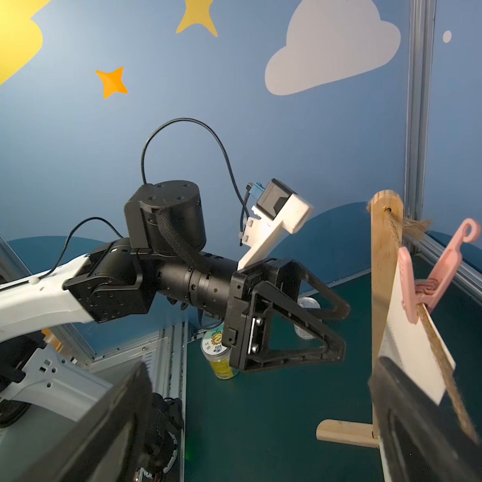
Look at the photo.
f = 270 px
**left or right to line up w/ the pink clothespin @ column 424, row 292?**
Right.

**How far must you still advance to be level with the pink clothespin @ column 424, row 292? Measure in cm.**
Approx. 8.5 cm.

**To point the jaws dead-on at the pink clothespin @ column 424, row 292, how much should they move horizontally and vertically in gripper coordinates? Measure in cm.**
Right by 11.5 cm, down by 3.3 cm.

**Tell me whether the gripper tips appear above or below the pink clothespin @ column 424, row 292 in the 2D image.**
Below.

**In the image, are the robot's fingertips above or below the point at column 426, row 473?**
Above.

